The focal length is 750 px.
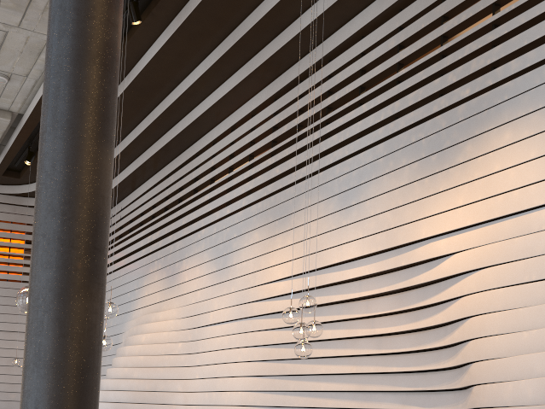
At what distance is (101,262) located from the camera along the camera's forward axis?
3625 mm

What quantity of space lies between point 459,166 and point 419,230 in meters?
0.64

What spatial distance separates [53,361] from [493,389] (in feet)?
11.0

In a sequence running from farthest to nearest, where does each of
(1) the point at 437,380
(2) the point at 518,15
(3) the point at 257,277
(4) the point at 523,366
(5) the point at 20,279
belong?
(5) the point at 20,279 → (3) the point at 257,277 → (1) the point at 437,380 → (2) the point at 518,15 → (4) the point at 523,366

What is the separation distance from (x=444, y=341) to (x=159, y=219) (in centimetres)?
695

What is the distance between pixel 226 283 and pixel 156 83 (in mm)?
2943

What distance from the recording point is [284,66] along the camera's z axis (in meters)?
9.26

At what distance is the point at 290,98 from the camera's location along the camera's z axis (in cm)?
931

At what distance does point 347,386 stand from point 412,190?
226 cm

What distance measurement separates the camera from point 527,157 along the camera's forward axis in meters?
5.78

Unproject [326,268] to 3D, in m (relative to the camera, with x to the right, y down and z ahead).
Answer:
(0.56, 0.67, 7.89)

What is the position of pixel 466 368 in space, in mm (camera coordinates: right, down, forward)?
(1584, 1332, 6129)

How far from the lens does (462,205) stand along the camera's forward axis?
20.6 ft

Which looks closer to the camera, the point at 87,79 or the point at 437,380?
the point at 87,79

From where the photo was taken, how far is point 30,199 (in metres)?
15.9

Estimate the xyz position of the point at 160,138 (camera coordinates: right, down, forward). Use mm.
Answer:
(-1749, -1012, 11987)

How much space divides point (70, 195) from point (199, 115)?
7200 mm

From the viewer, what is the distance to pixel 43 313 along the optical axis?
3436 mm

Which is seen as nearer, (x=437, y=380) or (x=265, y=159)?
(x=437, y=380)

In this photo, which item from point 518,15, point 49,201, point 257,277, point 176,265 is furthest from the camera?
point 176,265

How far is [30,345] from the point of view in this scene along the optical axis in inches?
135

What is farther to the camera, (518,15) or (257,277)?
(257,277)

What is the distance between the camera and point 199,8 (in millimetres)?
8793
